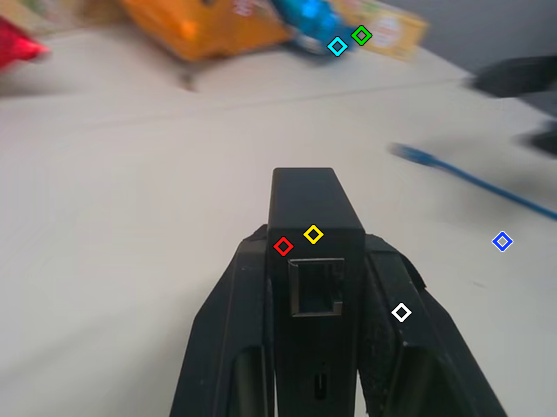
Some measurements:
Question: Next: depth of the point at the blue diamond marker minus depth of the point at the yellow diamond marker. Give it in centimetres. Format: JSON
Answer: {"result_cm": 18.8}

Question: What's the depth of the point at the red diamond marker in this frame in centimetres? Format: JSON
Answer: {"result_cm": 7.0}

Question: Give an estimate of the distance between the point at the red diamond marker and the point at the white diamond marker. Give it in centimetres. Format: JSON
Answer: {"result_cm": 2.5}

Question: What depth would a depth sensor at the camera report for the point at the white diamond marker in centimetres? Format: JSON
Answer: {"result_cm": 6.1}

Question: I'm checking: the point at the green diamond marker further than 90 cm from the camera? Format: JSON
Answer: {"result": false}

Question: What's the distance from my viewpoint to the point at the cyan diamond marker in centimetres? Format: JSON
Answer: {"result_cm": 43.7}

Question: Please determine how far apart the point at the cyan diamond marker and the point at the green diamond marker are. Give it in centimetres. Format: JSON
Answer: {"result_cm": 14.3}

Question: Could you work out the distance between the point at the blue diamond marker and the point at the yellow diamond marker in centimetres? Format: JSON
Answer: {"result_cm": 25.0}

